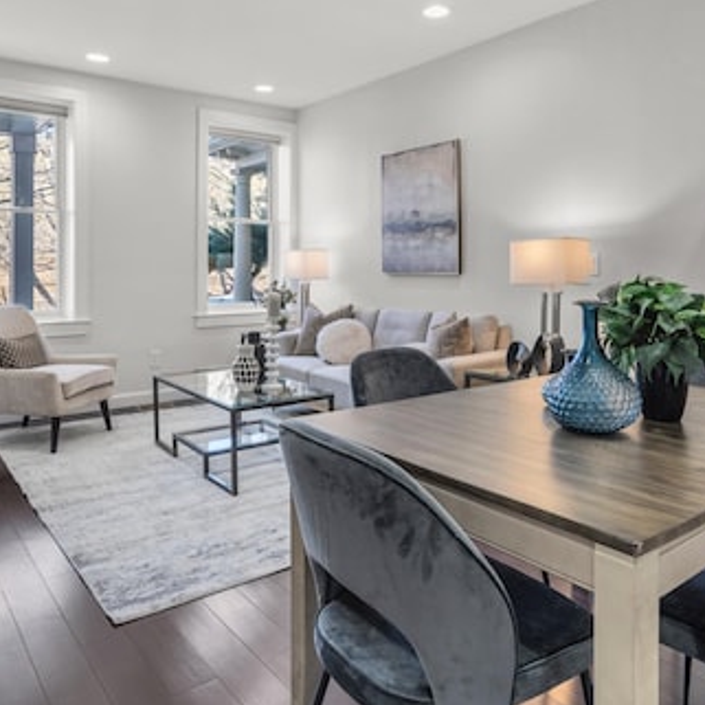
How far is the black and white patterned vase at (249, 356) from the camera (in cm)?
392.4
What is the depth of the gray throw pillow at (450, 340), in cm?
429.1
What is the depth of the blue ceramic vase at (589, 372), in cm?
151.1
